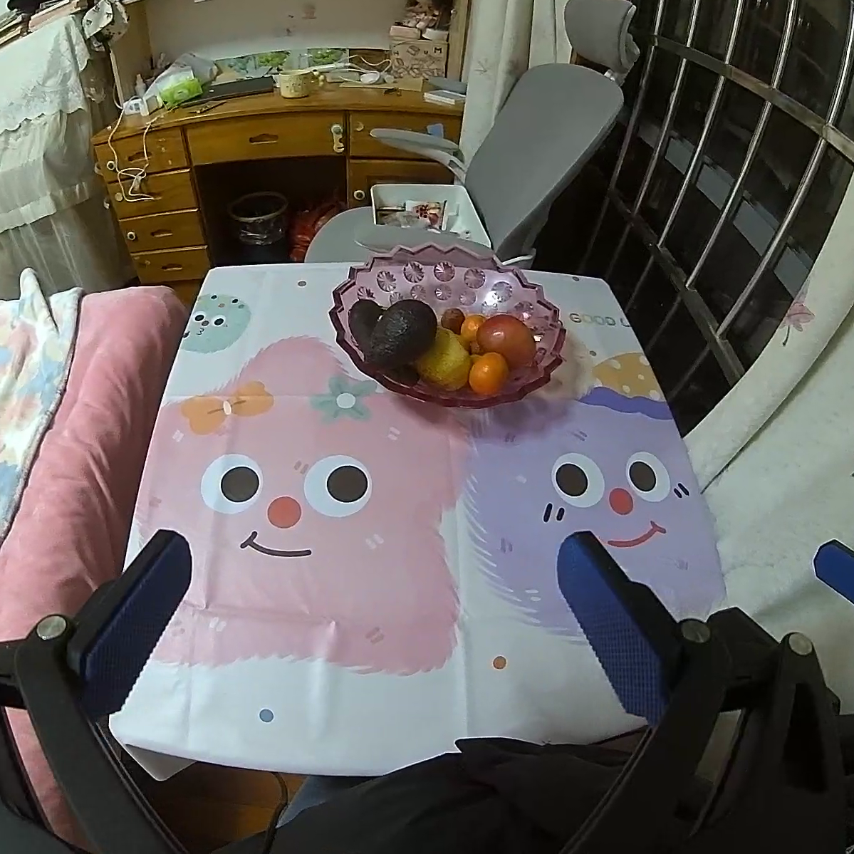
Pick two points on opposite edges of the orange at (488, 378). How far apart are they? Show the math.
Real size ≈ 4.5 cm
Edges: (488, 352), (488, 396)
Apparent size = 396 - 352 = 44 px
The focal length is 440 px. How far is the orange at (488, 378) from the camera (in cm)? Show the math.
Distance from the camera = focal length · real size / apparent size = 440 · 4.5 / 44 = 45.0 cm
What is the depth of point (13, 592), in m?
0.45
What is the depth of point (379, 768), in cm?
28.6
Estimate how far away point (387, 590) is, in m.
0.39
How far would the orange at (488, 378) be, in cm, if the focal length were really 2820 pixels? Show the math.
Distance from the camera = focal length · real size / apparent size = 2820 · 4.5 / 44 = 288.4 cm
